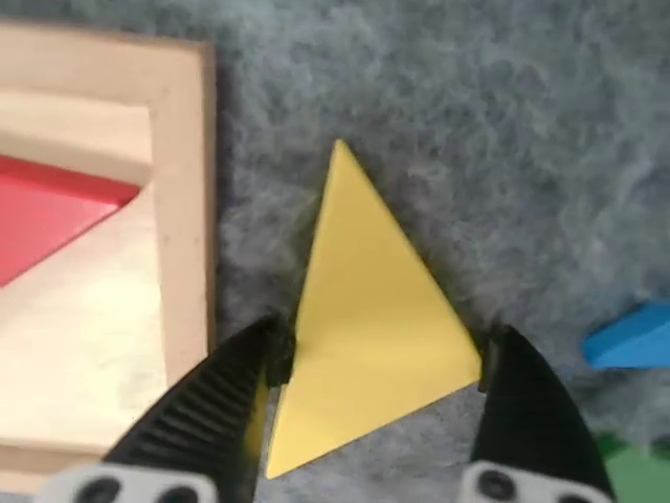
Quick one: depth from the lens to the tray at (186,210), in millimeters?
I'd say 93 millimeters.
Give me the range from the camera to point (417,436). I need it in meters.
The depth is 0.136 meters.
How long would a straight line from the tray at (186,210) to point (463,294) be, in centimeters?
Estimated: 6.4 centimeters.
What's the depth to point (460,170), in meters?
0.095 meters or so.
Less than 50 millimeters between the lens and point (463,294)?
No.
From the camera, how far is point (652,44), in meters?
Close to 0.081 meters.
